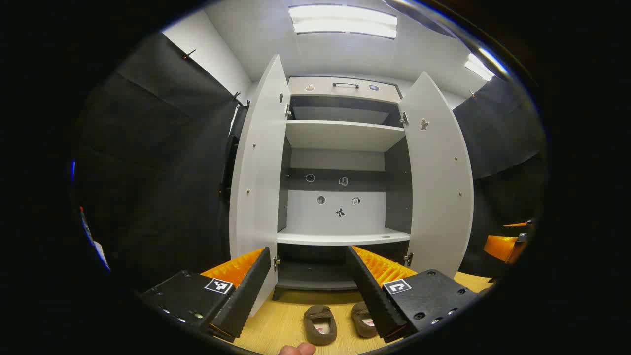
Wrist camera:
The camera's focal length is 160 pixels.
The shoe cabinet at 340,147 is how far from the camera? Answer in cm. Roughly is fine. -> 76
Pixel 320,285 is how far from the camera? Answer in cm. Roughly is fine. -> 46
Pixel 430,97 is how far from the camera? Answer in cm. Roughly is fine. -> 32
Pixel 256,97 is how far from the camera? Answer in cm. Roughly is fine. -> 27
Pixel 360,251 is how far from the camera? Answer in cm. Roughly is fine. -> 13
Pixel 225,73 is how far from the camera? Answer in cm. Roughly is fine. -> 123
